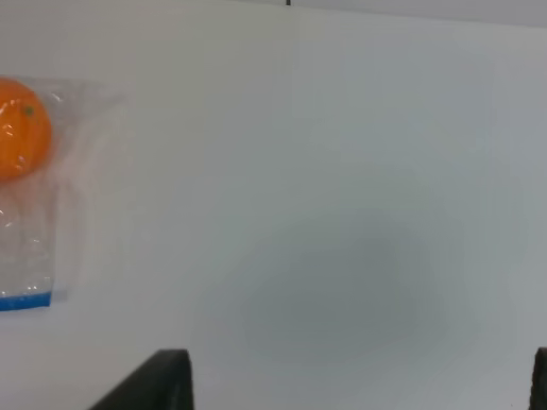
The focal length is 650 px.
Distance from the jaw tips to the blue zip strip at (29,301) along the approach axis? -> Around 11.4 inches to go.
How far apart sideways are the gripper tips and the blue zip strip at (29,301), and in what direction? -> My estimate is 8.0 inches to the left.
